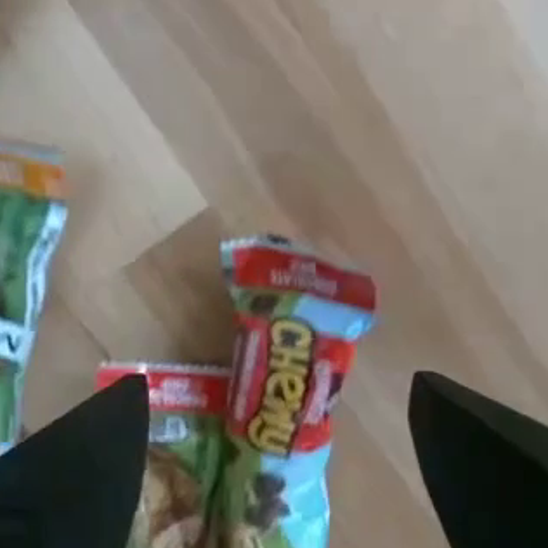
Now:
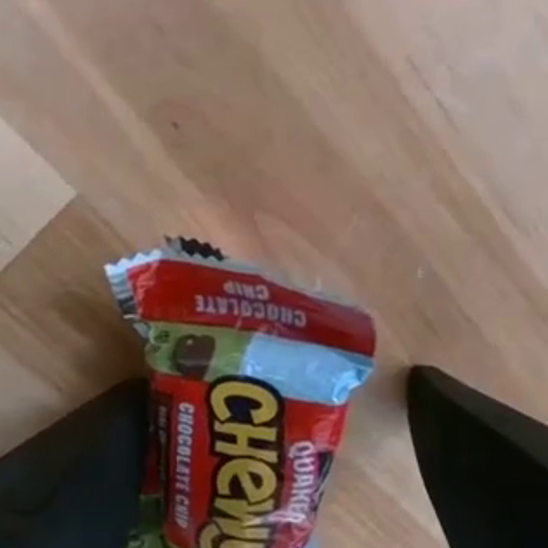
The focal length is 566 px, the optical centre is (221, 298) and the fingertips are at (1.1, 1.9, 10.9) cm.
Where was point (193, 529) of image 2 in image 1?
[245, 420]
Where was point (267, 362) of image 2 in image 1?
[309, 310]
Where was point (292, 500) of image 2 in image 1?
[312, 404]
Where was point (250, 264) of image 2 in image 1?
[308, 250]
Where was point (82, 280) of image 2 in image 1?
[199, 259]
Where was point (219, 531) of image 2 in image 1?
[262, 421]
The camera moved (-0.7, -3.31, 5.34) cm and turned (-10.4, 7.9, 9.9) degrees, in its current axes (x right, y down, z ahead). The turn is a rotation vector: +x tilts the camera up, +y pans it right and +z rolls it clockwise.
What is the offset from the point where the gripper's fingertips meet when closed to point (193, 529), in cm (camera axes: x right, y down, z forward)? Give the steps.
In image 1: (245, 420)
Lens distortion: small
Without the rotation = (245, 420) rotated by (10.4, -7.9, -9.9) degrees = (179, 317)
Disparity in y = 317 − 529 = -212 px
Pixels from centre = 317 − 298 = 19 px
Depth = (focal length × move down − pixels from centre × move ahead) / disparity = (566 × (-3.31) − 19 × 5.34) / (-212) = (-1873.46 − 101.46) / (-212) = -1974.92 / (-212) = 9.3 cm
Right of the camera = (x − centre x) × depth / focal length = (193 − 221) × 9.3 / 566 = -0.5 cm
Down from the camera = (y − centre y) × depth / focal length = (529 − 298) × 9.3 / 566 = 3.8 cm
Offset = (right, down, depth) − fingertips = (-0.5, 3.8, 9.3) − (1.1, 1.9, 10.9) = (-1.6, 1.9, -1.6) cm
If I closed now, would that point be between the fingertips? maybe
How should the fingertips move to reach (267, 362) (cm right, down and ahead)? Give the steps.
In image 1: (309, 310)
Lens distortion: small
Without the rotation = (309, 310) rotated by (10.4, -7.9, -9.9) degrees = (223, 199)
Disparity in y = 199 − 362 = -163 px
Pixels from centre = 199 − 298 = -99 px
Depth = (focal length × move down − pixels from centre × move ahead) / disparity = (566 × (-3.31) − (-99) × 5.34) / (-163) = (-1873.46 − (-528.66)) / (-163) = -1344.8 / (-163) = 8.3 cm
Right of the camera = (x − centre x) × depth / focal length = (267 − 221) × 8.3 / 566 = 0.7 cm
Down from the camera = (y − centre y) × depth / focal length = (362 − 298) × 8.3 / 566 = 0.9 cm
Offset = (right, down, depth) − fingertips = (0.7, 0.9, 8.3) − (1.1, 1.9, 10.9) = (-0.4, -1.0, -2.6) cm
If I closed now, would that point be between the fingertips? no
